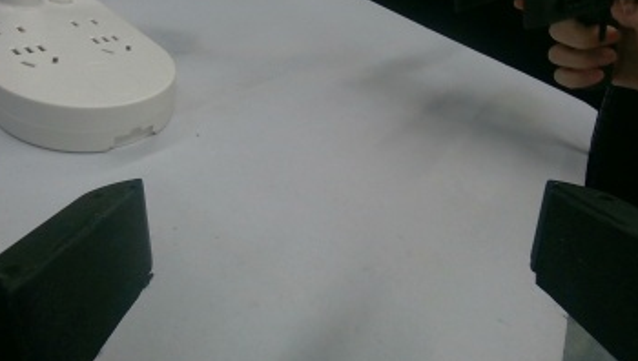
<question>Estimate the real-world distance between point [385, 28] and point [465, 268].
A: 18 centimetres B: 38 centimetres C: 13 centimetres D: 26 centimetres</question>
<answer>B</answer>
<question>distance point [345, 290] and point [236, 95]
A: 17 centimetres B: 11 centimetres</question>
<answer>A</answer>
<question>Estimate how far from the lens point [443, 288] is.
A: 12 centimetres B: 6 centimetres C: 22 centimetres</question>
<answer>C</answer>
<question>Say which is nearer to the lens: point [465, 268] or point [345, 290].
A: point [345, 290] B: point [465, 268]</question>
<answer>A</answer>
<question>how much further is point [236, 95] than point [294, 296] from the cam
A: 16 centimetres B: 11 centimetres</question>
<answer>B</answer>
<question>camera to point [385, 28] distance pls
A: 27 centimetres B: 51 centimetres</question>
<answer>B</answer>
